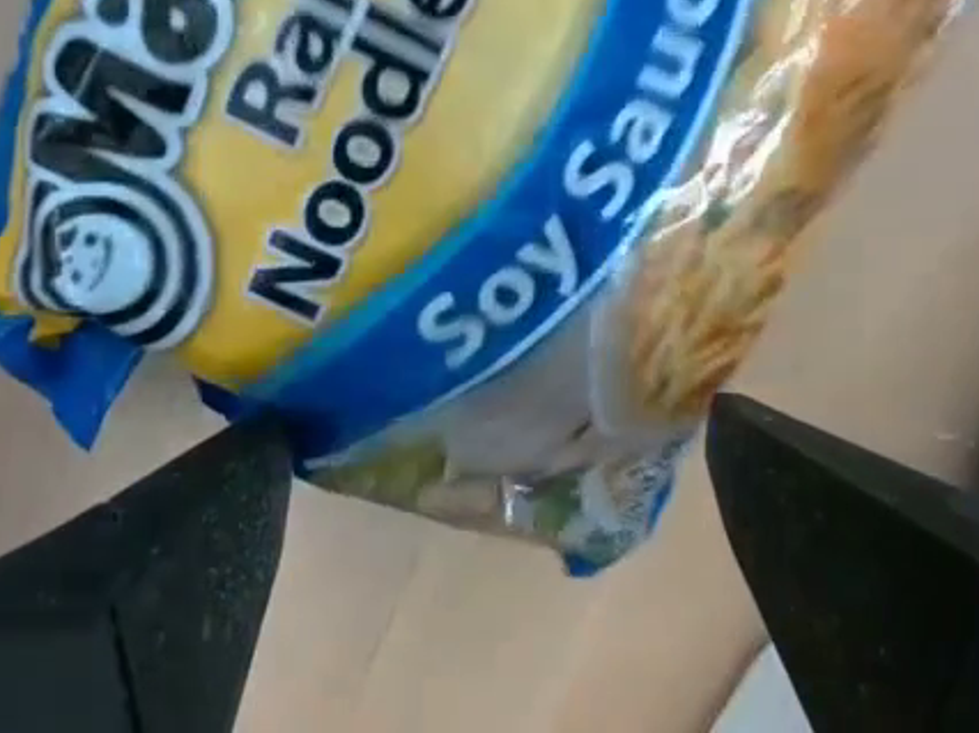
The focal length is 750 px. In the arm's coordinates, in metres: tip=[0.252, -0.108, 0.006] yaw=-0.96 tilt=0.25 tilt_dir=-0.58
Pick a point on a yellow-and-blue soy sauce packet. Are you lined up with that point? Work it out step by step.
Yellow-and-blue soy sauce packet: at (375, 180)
Where the gripper would land: (495, 448)
Gap right in the image ~ -0.019 m
Gap up in the image ~ 0.040 m
Image right, in the arm's axes = (cos(yaw), sin(yaw)) = (cos(-0.96), sin(-0.96)) = (0.574, -0.819)
Image up, in the arm's axes = (-sin(yaw), cos(yaw)) = (0.819, 0.574)
Move = gap right * image right + gap up * image up = -0.019 * (0.574, -0.819) + 0.040 * (0.819, 0.574) = (0.022, 0.039) m
Goal = tip + move = (0.252, -0.108) + (0.022, 0.039) = (0.274, -0.069) m
Distance to move = sqrt(0.022**2 + 0.039**2) = 0.045 m
Lined up (within 0.02 m)? 0.045 >= 0.02, so no
